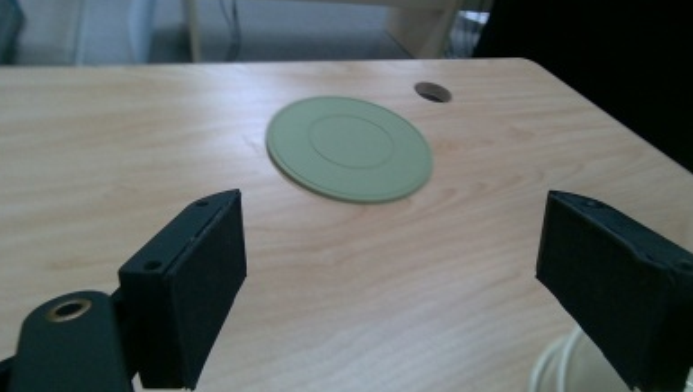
> Estimate the real-world distance between the spot at (215, 351) and the spot at (468, 288). [millimeters]
174
> Estimate the real-world distance between the spot at (542, 310) and the spot at (591, 85). [millimeters]
1096
> Estimate the real-world distance between the spot at (384, 371) and the spot at (396, 220). [millimeters]
123
> Give the depth of the spot at (468, 288) relative to the camera. [millimeters]
282
> Give the depth of the spot at (591, 85) relative to the camera. [millimeters]
1115
> depth from camera for the spot at (222, 222)
[millimeters]
85
> Guess how far the spot at (384, 371) is from the lens. [millimeters]
229
> Could you figure out which of the spot at (396, 220) and the spot at (215, 351) is farther away?
spot at (396, 220)
